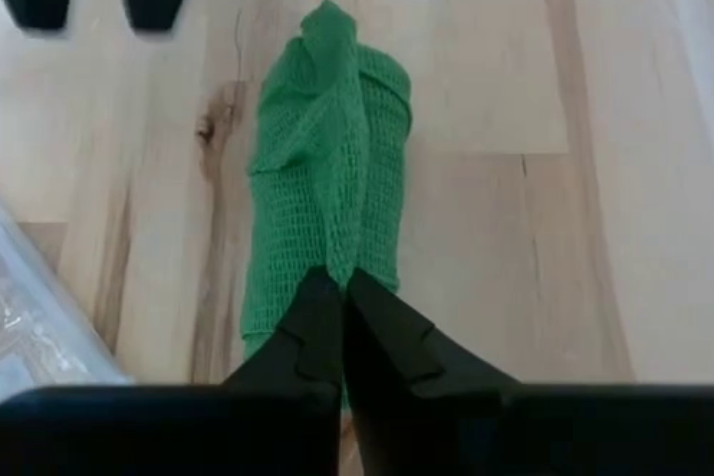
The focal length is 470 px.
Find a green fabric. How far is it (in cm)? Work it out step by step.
Pixel: (334, 101)
Opposite edges: (248, 175), (403, 186)
Size in pixels = sqrt((403 - 248)**2 + (186 - 175)**2) = 155 px
True size ~ 4.6 cm
Distance from the camera = focal length * true size / size in pixels = 470 * 4.6 / 155 = 13.9 cm
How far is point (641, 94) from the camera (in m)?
0.16
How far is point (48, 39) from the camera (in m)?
0.20
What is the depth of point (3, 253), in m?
0.16
